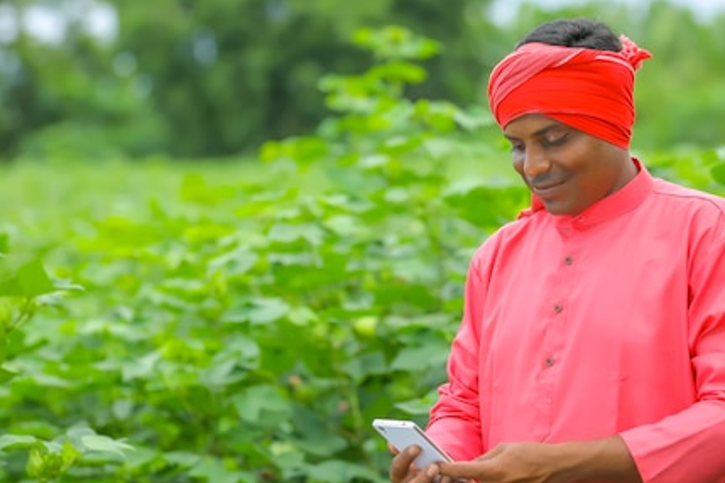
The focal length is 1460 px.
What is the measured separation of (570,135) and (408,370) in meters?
1.48

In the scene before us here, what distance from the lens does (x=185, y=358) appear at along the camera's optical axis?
3609 millimetres

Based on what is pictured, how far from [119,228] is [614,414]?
2.73 m

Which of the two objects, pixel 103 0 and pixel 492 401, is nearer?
pixel 492 401

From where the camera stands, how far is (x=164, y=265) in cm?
458

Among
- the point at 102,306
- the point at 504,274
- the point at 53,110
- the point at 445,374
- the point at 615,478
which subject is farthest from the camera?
the point at 53,110

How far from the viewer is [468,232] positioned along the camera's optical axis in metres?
4.15

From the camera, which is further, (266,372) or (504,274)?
(266,372)

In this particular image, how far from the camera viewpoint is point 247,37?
43319 mm

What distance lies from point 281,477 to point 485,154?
110 cm

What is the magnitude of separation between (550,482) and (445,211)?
1999mm

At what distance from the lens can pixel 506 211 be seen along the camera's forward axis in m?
3.71

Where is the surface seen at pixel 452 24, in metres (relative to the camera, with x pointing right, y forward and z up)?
(2.76, 44.93, 6.69)

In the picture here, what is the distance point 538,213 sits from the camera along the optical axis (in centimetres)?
241

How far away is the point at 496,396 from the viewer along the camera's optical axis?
2.28m

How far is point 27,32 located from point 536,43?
48966 millimetres

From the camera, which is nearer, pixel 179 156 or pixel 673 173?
pixel 673 173

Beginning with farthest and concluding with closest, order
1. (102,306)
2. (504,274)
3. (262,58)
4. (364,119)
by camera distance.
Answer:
(262,58)
(102,306)
(364,119)
(504,274)

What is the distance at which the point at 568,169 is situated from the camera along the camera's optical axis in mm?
2220

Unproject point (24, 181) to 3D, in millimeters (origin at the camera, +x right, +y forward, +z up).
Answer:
(-2785, 11977, 494)

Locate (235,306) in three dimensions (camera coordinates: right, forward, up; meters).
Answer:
(-0.31, 3.58, -0.16)

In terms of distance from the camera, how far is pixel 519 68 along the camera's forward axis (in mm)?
2202

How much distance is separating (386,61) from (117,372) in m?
1.50
